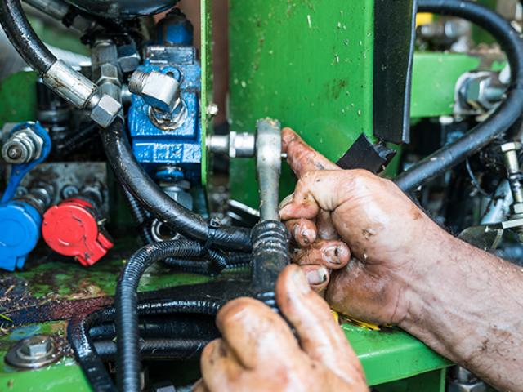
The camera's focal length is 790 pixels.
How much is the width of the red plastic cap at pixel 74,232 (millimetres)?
46 mm.
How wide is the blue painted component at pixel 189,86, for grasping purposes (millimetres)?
59 mm.
